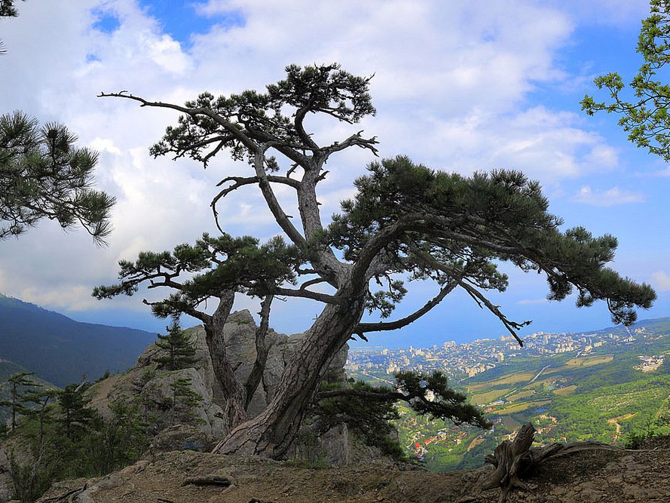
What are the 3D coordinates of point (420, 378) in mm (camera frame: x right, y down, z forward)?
(1650, 2449, 9079)

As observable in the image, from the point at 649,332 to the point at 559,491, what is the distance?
5282 cm

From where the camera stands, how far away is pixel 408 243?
21.4 feet

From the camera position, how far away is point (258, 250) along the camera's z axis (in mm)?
6823

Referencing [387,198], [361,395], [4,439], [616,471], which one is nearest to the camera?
[616,471]

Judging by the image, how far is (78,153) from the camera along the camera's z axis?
6.34 metres

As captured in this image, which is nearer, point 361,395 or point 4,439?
point 361,395

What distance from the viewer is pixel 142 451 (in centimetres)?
1233

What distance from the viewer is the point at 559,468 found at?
4.23m

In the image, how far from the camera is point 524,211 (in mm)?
4900

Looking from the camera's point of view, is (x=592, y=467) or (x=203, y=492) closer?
(x=592, y=467)

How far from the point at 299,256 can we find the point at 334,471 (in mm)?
3110

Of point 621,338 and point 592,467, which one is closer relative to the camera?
point 592,467

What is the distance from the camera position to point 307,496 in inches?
203

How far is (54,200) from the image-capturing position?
21.0 feet

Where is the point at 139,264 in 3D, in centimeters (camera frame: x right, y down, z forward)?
(-345, 22, 816)

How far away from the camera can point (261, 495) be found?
212 inches

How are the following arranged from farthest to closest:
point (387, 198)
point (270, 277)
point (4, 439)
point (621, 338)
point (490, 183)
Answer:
point (621, 338) > point (4, 439) > point (270, 277) > point (387, 198) > point (490, 183)

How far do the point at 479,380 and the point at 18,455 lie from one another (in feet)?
183

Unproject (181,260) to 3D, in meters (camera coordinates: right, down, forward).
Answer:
(-2.75, 0.16, 8.31)

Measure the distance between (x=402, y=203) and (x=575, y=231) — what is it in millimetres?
2109

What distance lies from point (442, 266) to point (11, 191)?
236 inches

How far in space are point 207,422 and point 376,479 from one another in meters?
12.0
